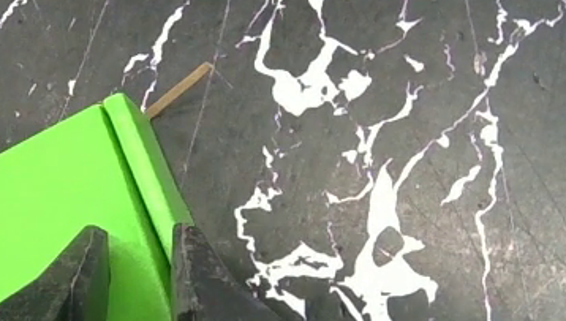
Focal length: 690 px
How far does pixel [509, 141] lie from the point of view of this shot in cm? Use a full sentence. From the viewpoint of this photo, pixel [509, 141] is 17.3 cm away.
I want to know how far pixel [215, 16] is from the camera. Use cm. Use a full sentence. The distance between the lens and pixel [215, 16] is 18.9 cm.
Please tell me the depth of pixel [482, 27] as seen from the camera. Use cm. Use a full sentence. Pixel [482, 27] is at a depth of 17.9 cm.
